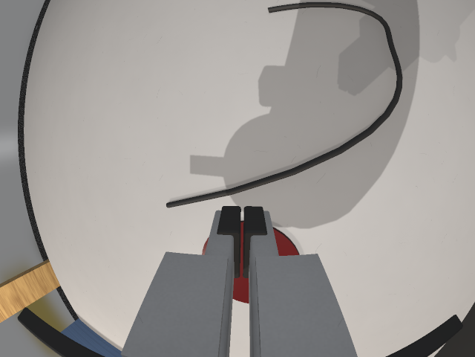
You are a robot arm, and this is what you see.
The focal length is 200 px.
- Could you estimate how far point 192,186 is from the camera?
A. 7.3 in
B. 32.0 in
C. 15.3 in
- A.
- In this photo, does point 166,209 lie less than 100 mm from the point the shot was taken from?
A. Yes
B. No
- B.
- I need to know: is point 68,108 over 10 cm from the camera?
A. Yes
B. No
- A.
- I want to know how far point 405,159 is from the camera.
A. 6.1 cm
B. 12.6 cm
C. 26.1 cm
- B.
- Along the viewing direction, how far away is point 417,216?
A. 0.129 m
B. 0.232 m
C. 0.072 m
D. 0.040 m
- A.
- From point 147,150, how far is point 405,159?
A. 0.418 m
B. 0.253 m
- B.
